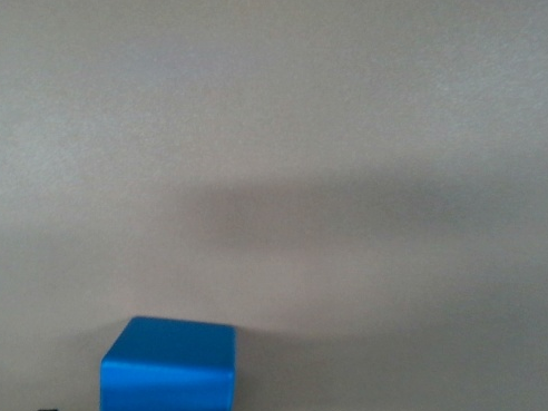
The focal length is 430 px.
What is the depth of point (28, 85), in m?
0.18
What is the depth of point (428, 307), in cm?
19.5
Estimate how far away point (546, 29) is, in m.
0.17
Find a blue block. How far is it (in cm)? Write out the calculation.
Location: (168, 400)
Endpoints: (101, 392), (232, 405)
Apparent size = √((232 − 101)² + (405 − 392)²) = 132 px
Physical size ≈ 4.8 cm
Distance = focal length × physical size / apparent size = 430 × 4.8 / 132 = 15.6 cm
